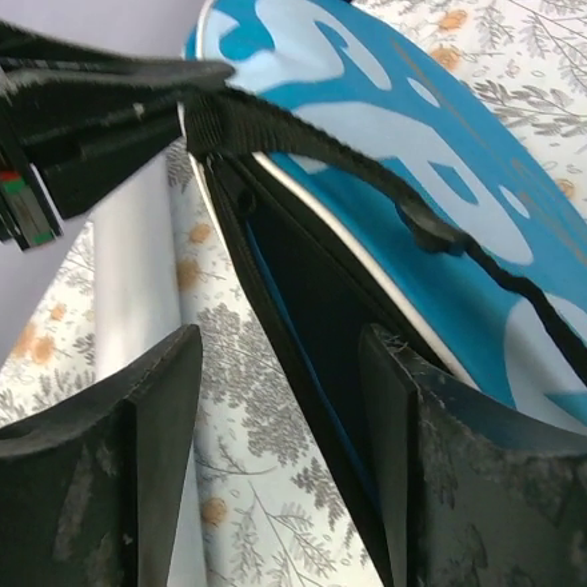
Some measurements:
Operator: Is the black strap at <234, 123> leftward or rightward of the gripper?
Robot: left
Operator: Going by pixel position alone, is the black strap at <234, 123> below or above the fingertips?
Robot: above
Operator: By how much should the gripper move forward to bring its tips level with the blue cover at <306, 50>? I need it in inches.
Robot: 4.7in
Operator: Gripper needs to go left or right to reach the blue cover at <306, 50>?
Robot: right
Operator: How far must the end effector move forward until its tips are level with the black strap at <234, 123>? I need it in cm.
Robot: 5.9cm
